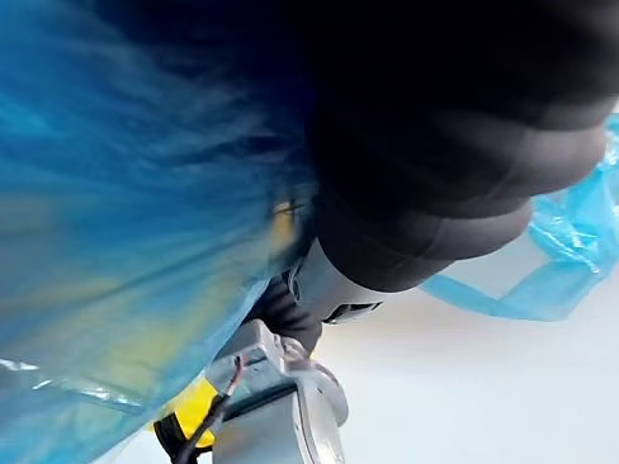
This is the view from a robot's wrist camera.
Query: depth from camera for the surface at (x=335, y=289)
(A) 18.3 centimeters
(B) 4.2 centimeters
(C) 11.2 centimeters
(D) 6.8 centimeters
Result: C
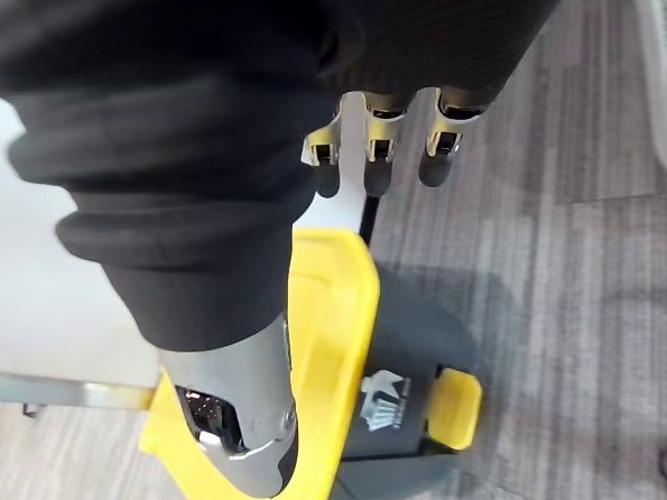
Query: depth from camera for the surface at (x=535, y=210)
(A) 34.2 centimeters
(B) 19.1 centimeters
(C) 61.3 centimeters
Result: C
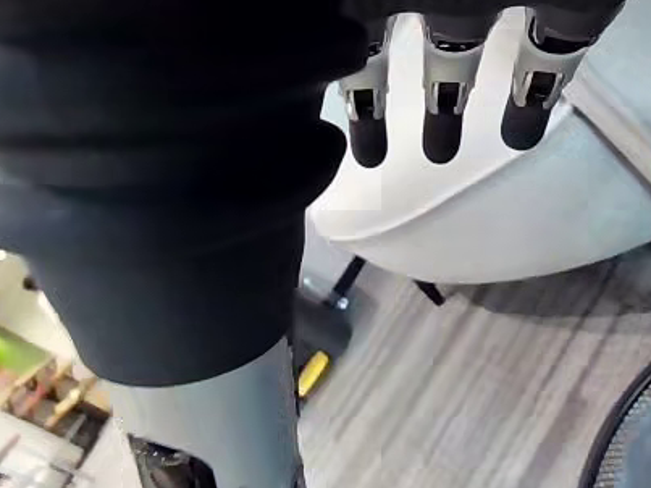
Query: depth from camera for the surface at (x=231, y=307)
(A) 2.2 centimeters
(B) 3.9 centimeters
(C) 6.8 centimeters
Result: C
